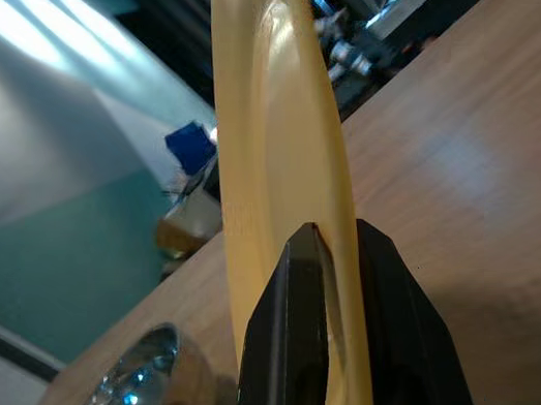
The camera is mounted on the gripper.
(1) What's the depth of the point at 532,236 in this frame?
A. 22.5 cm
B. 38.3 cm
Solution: A. 22.5 cm
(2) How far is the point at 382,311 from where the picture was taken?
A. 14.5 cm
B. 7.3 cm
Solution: B. 7.3 cm
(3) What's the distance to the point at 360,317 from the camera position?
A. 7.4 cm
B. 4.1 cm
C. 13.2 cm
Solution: A. 7.4 cm
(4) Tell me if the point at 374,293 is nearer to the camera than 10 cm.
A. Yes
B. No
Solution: A. Yes
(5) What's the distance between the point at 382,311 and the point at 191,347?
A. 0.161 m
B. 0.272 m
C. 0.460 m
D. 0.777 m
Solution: B. 0.272 m
